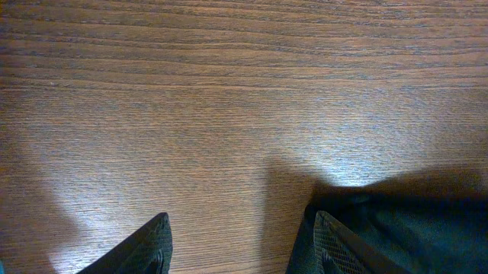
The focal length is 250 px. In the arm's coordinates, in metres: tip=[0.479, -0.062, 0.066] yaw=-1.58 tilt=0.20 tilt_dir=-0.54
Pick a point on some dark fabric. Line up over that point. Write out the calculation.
Dark fabric: pixel (428, 234)
Spot straight below the gripper: (232, 156)
Gap right in the image ≈ 0.155 m
Gap up in the image ≈ -0.067 m
Image right, in the arm's axes = (cos(yaw), sin(yaw)) = (cos(-1.58), sin(-1.58)) = (-0.009, -1.000)
Image up, in the arm's axes = (-sin(yaw), cos(yaw)) = (1.000, -0.009)
Move = gap right · image right + gap up · image up = 0.155 · (-0.009, -1.000) + (-0.067) · (1.000, -0.009) = (-0.068, -0.154) m
New position = tip + move = (0.479, -0.062) + (-0.068, -0.154) = (0.411, -0.216) m
Length of the move = √((-0.068)² + (-0.154)²) = 0.168 m
Lined up already (within 0.02 m)? 0.168 ≥ 0.02, so no
